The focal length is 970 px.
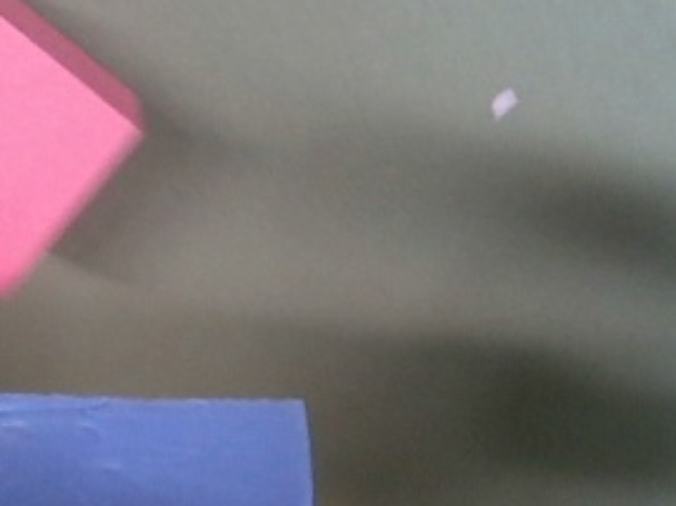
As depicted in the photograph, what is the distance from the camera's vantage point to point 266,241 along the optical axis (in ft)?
1.047

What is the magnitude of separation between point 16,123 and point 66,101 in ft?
0.045

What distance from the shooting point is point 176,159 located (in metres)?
0.305

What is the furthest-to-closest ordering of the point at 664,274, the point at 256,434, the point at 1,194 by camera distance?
the point at 664,274, the point at 1,194, the point at 256,434

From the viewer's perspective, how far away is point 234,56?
0.982 ft

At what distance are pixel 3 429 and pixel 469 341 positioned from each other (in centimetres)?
21.0

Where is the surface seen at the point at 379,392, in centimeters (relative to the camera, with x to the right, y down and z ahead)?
(1.4, 4.9, 34.3)

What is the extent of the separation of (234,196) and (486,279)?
0.298 feet

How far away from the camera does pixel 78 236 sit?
30.6cm

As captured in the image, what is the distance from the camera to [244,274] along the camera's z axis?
0.321 metres

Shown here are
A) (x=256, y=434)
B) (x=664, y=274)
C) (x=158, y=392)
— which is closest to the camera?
(x=256, y=434)

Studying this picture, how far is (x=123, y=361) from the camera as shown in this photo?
12.68 inches

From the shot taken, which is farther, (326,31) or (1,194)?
(326,31)

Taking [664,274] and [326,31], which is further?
[664,274]

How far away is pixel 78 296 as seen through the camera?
1.023 ft

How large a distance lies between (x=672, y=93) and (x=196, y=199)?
155 mm

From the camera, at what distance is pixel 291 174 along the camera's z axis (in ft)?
1.030

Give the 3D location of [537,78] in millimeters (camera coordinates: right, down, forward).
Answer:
(61, -54, 321)

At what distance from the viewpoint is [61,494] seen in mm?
150

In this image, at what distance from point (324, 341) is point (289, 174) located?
0.060m

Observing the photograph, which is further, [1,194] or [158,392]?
[158,392]

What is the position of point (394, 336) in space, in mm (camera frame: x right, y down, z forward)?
(18, 29, 338)

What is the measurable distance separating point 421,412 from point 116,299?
4.54 inches
